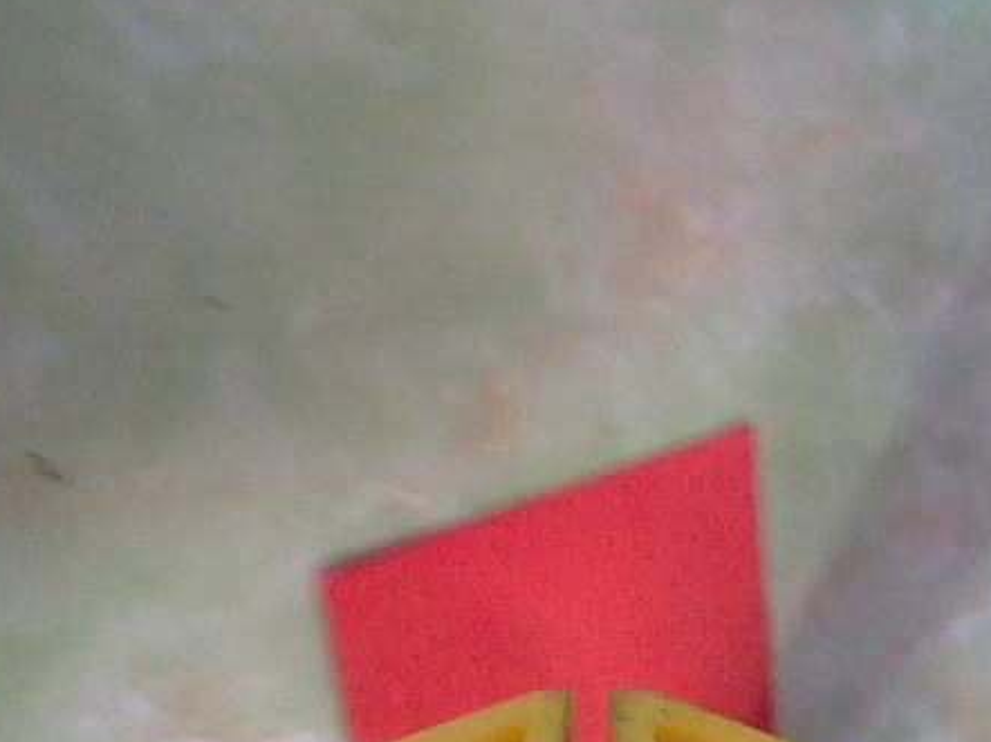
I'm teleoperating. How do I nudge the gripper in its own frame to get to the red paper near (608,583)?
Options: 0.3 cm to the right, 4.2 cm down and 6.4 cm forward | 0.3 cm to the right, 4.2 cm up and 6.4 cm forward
0.3 cm to the right, 4.2 cm down and 6.4 cm forward
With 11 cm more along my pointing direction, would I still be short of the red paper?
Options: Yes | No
No
